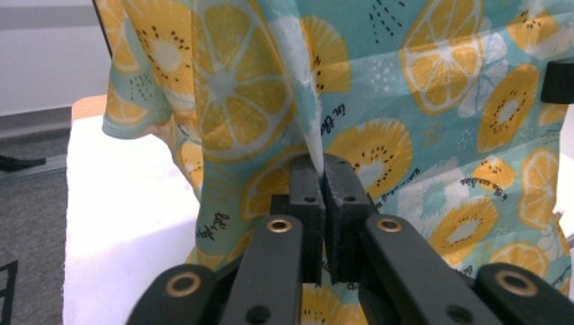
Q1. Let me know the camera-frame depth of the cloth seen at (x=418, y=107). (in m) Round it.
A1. 0.14 m.

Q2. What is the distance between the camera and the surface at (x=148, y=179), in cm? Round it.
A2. 34 cm.

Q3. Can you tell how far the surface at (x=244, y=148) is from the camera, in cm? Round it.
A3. 10 cm.

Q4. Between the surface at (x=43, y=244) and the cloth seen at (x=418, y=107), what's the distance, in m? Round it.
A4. 1.15 m.

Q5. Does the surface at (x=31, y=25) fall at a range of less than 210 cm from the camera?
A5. Yes.

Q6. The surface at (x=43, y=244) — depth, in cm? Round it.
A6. 90 cm.

